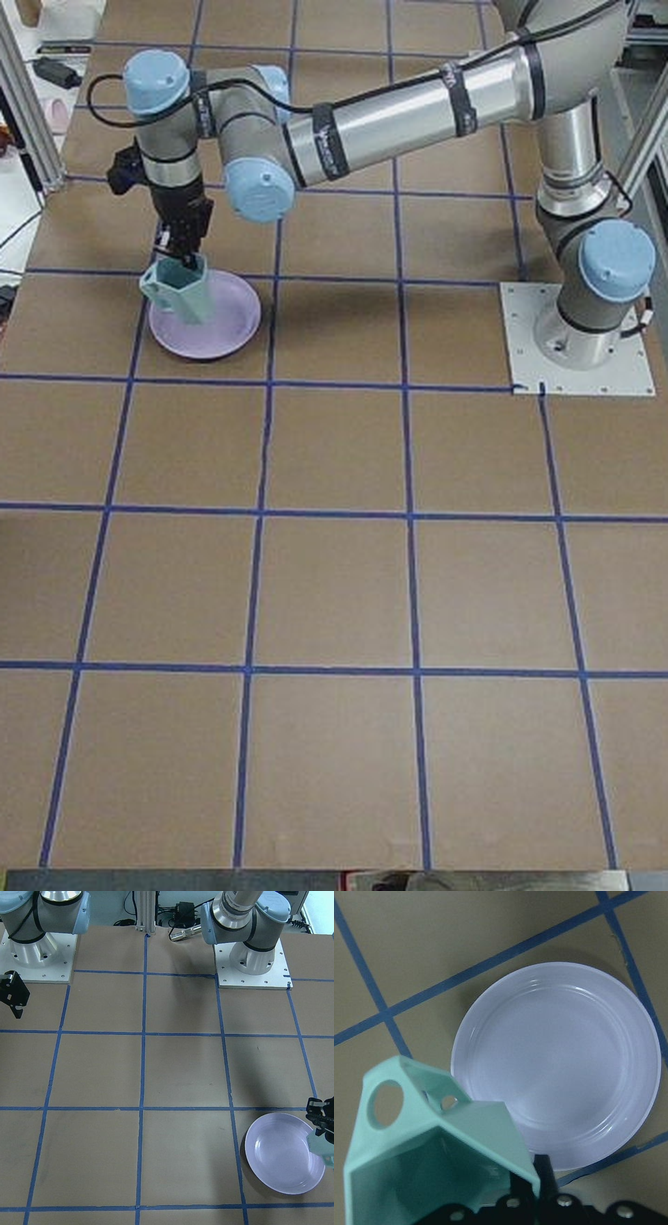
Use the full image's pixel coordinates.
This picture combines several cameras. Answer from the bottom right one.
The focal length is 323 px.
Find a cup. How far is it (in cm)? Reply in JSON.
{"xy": [436, 1158], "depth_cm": 22.0}
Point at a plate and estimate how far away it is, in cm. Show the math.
Pixel: (572, 1079)
Edge pixels: (489, 987), (641, 1125)
Apparent size = sqrt((641 - 489)^2 + (1125 - 987)^2) = 205 px
Physical size ≈ 19.7 cm
Distance from the camera = focal length * physical size / apparent size = 323 * 19.7 / 205 = 31.0 cm
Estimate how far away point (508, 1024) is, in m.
0.324
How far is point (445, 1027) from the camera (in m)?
0.329
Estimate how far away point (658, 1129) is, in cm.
34.1
